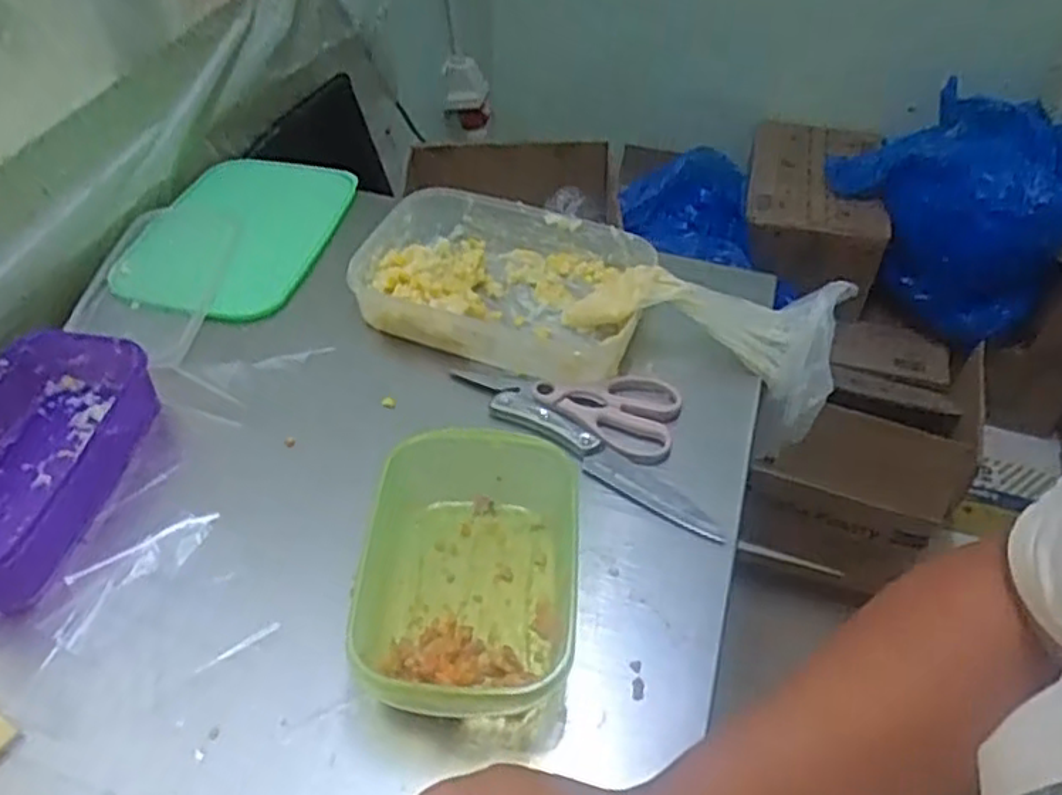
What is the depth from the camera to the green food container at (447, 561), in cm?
53.2
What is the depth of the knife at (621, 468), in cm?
63.5
